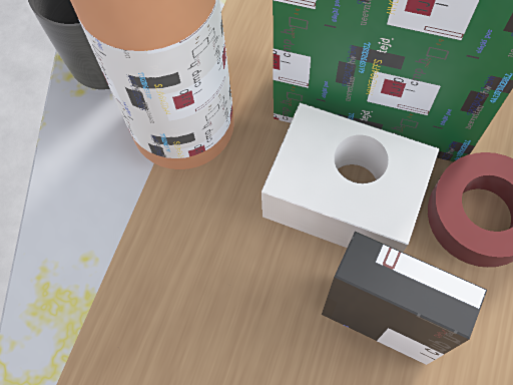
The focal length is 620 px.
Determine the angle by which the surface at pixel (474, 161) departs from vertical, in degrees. 90°
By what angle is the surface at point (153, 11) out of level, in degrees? 65°
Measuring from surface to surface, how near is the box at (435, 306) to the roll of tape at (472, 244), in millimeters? 38 millimetres
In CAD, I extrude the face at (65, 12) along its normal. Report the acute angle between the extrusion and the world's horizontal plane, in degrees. 3°
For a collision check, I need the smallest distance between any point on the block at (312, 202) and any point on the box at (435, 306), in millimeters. 18 millimetres
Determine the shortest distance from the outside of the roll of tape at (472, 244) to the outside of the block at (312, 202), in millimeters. 6 millimetres
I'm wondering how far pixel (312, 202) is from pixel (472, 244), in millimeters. 86 millimetres
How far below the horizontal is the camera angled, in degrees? 67°
